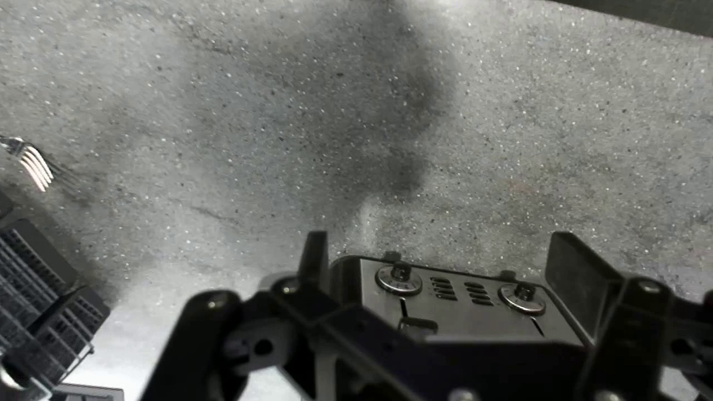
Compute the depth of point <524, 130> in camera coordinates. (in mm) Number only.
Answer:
427
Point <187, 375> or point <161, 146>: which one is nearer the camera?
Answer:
point <187, 375>
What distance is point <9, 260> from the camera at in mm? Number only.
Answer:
419
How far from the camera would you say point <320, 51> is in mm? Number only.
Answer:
391
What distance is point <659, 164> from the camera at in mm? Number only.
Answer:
447
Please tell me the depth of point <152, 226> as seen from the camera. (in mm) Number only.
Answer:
460
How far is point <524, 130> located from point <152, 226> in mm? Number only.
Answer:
419
